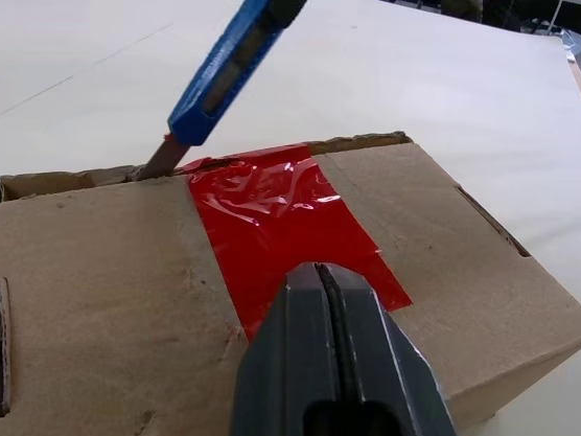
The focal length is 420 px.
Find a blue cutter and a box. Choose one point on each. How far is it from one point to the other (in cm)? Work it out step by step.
Blue cutter: pixel (259, 21), depth ≈ 11.4 cm
Box: pixel (115, 342), depth ≈ 9.6 cm
Difference across the image ≈ 9.1 cm
Depth difference = 11.4 - 9.6 = 1.8 cm
Total distance = √(difference across the image² + depth difference²) = √(9.1² + 1.8²) = 9.3 cm
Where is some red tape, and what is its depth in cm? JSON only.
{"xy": [273, 214], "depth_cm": 13.0}
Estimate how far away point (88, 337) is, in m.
0.096
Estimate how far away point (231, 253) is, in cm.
11.7
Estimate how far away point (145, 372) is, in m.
0.091
